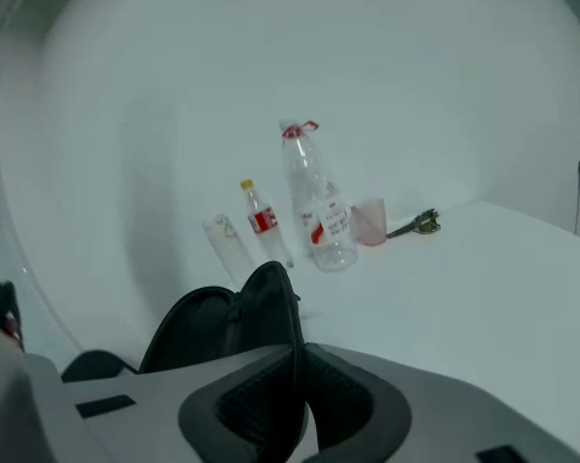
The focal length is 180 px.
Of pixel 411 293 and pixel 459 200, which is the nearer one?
pixel 411 293

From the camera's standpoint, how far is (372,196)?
0.431 metres

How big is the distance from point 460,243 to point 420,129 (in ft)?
0.961

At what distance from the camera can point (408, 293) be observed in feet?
0.784

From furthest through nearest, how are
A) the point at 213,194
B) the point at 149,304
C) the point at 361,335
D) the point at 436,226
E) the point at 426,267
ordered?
the point at 149,304, the point at 213,194, the point at 436,226, the point at 426,267, the point at 361,335

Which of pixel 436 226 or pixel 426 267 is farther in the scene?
pixel 436 226

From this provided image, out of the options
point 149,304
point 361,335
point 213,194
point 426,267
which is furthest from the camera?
point 149,304

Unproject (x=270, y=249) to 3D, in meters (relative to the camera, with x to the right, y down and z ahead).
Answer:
(-0.052, 0.047, 0.478)

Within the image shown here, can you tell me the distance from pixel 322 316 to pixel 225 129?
477 millimetres

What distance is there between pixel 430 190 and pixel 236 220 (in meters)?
0.529

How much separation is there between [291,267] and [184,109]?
1.710ft

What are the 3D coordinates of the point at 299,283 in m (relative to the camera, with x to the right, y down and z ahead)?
(0.021, 0.117, 0.396)

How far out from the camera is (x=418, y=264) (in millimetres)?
285

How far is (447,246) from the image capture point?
29.0 centimetres

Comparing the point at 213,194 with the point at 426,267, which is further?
the point at 213,194

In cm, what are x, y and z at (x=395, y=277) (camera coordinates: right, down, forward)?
(18.6, 7.8, 28.4)

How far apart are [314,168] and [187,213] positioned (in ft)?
1.276

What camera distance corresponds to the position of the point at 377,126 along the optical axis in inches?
15.11

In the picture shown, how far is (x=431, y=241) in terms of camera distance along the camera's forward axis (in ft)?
1.066

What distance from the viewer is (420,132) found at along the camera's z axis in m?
0.370

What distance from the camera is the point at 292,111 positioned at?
1.309ft

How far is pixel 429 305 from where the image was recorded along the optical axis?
7.95 inches

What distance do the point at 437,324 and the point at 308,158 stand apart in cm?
34.1
